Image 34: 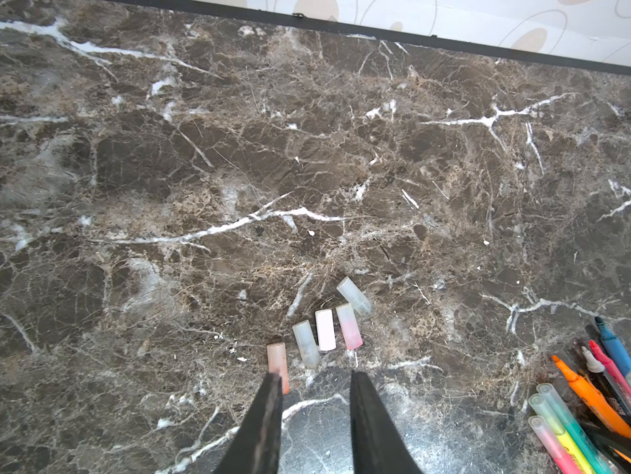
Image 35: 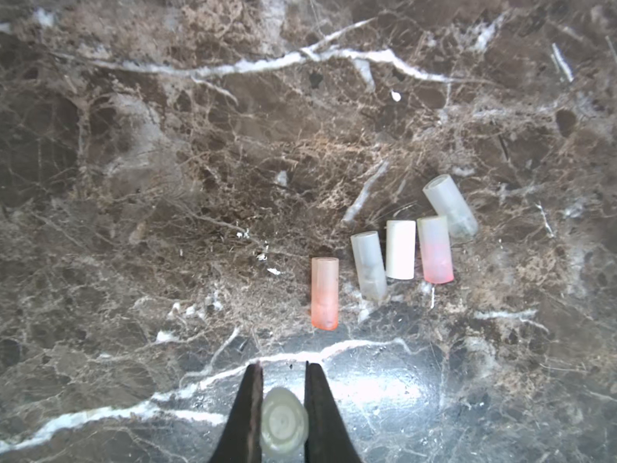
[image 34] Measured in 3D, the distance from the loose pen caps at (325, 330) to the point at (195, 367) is 0.110 m.
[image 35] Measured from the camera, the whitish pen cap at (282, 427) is 0.064 m away.
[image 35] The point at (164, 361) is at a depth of 0.137 m.
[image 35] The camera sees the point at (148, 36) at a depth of 0.126 m.
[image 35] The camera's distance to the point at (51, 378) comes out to 0.124 m.
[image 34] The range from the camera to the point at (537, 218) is 0.331 m.
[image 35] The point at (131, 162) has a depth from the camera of 0.128 m.
